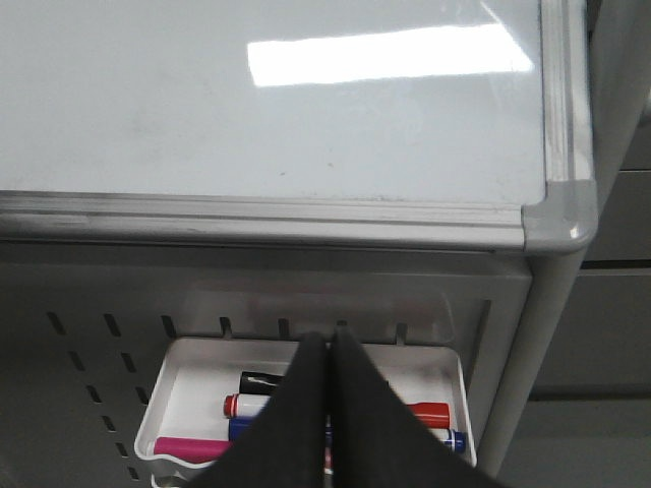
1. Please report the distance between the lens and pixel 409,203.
21.9 centimetres.
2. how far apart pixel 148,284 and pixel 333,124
15.8 centimetres.
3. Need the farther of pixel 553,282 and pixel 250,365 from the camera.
Pixel 250,365.
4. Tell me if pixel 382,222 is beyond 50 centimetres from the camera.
Nope.
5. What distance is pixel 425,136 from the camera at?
22.6 centimetres.
